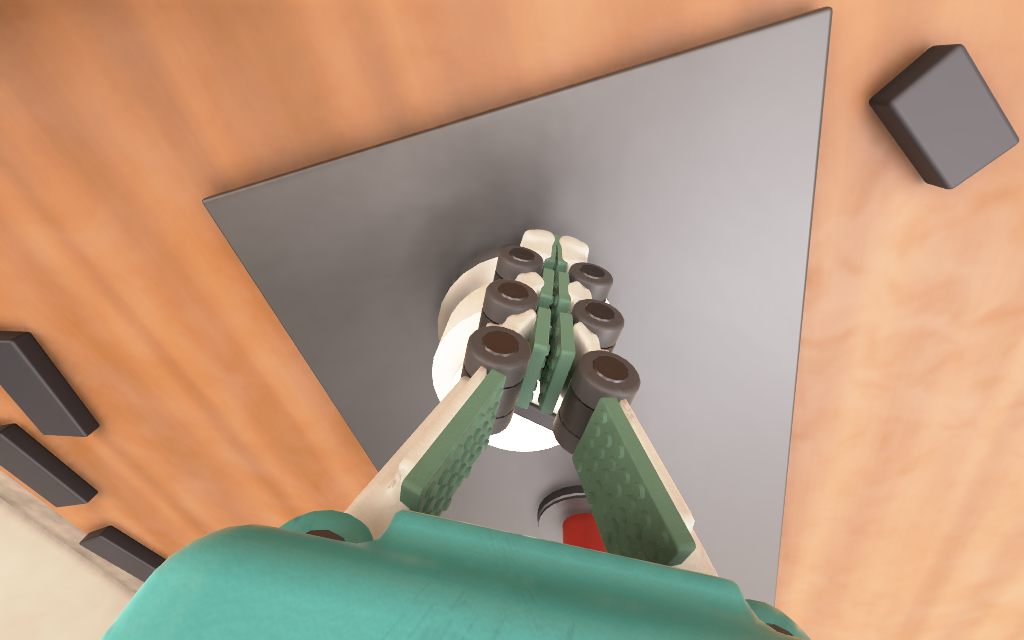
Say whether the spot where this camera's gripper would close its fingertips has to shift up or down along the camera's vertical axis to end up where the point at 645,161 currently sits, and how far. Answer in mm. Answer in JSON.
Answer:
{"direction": "up", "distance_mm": 51}

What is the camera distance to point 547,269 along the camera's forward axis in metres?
0.130

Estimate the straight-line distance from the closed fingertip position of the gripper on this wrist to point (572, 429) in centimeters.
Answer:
6.5

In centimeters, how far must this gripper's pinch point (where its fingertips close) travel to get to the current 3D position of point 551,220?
4.8

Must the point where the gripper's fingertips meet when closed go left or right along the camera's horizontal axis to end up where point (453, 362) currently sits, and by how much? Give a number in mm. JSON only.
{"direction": "left", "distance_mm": 36}

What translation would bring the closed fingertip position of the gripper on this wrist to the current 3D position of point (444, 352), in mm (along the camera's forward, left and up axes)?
(15, 40, -28)

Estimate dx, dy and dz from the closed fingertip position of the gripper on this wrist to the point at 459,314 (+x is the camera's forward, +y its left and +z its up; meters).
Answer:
(0.019, 0.035, -0.012)

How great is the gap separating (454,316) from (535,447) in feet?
0.216

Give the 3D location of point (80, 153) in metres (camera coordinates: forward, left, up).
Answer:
(0.198, 0.210, 0.081)

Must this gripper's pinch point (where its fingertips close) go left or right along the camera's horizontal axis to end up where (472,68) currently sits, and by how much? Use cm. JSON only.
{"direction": "left", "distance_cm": 3.0}

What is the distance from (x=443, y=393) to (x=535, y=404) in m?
0.041

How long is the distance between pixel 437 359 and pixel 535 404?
4.4cm

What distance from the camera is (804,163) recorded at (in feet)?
0.544

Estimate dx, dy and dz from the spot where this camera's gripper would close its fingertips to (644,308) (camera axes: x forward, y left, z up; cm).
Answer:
(5.7, -5.3, -0.9)

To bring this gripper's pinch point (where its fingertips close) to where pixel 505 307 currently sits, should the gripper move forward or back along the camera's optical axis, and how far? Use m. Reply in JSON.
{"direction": "back", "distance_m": 0.041}

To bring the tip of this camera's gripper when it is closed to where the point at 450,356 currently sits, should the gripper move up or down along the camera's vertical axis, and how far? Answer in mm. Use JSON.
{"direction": "down", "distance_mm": 29}

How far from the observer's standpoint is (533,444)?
174mm

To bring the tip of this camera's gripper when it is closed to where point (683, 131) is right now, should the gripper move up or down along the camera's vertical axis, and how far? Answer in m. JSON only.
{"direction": "up", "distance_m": 0.061}

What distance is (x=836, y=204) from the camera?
184 mm

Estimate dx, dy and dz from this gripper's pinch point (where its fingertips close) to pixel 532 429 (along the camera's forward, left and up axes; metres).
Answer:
(0.021, 0.005, -0.060)
